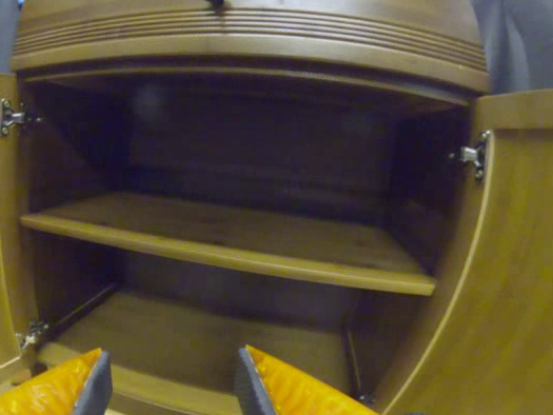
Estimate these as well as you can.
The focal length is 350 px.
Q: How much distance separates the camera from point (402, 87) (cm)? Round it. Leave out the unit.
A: 31
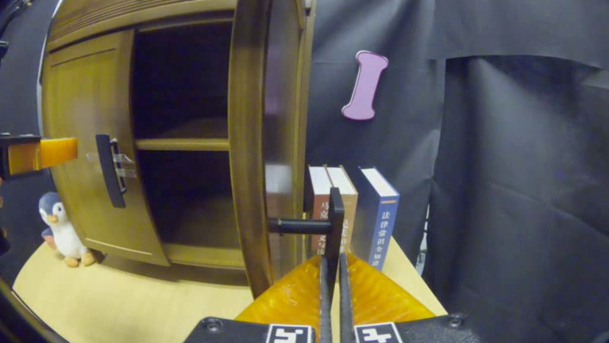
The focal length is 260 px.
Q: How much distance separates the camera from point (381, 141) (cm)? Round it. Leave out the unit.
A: 100
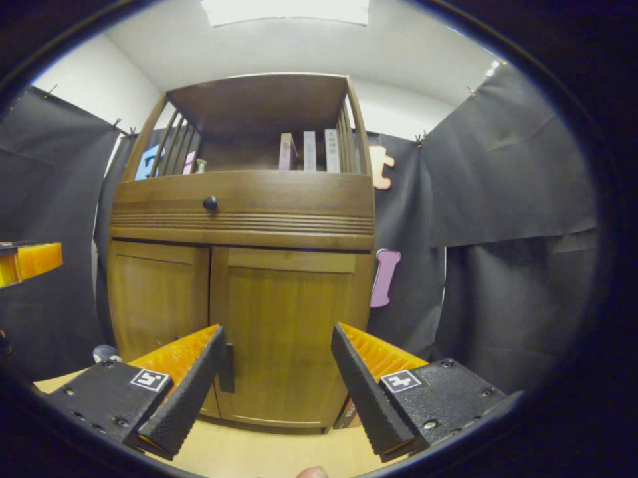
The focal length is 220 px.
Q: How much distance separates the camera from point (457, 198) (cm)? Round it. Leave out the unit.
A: 80
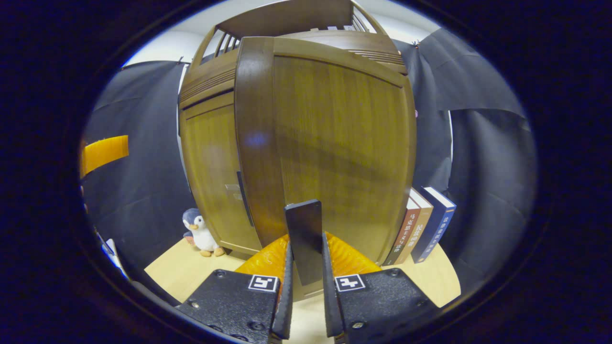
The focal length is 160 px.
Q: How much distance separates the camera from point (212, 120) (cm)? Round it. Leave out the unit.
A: 28
